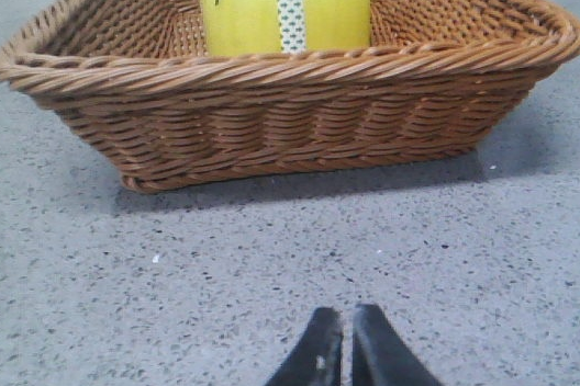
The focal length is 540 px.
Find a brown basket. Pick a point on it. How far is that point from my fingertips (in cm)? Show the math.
Where the fingertips would meet: at (342, 370), depth ~ 11.6 cm
Brown basket: at (321, 108), depth ~ 21.5 cm
Forward = object depth - fingertip depth = 21.5 - 11.6 = 9.9 cm
Right of the fingertips ~ -0.9 cm
Down from the fingertips ~ -7.6 cm
Distance = sqrt(forward**2 + right**2 + down**2) = sqrt(9.9**2 + (-0.9)**2 + (-7.6)**2) = 12.5 cm
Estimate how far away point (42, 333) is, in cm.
18.0
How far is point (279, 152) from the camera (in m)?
0.242
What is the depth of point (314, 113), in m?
0.219
